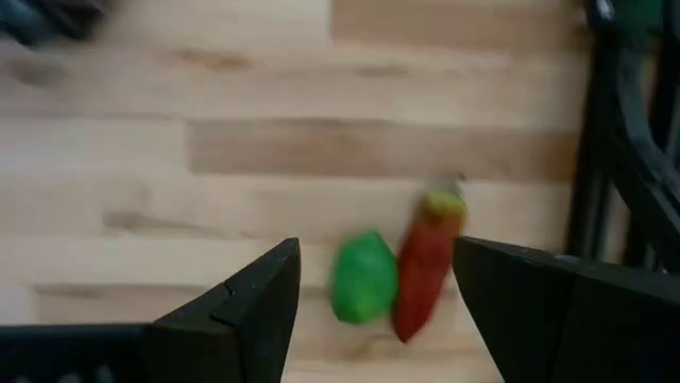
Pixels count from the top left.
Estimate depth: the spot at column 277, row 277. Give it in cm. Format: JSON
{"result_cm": 7.8}
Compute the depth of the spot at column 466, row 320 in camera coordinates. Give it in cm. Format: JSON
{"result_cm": 27.6}
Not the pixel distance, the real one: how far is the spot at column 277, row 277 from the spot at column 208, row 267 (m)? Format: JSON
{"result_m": 0.202}
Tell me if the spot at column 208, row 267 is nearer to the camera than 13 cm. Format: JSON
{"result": false}
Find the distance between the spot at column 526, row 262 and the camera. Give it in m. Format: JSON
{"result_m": 0.075}
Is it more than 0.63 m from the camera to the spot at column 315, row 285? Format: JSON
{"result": false}
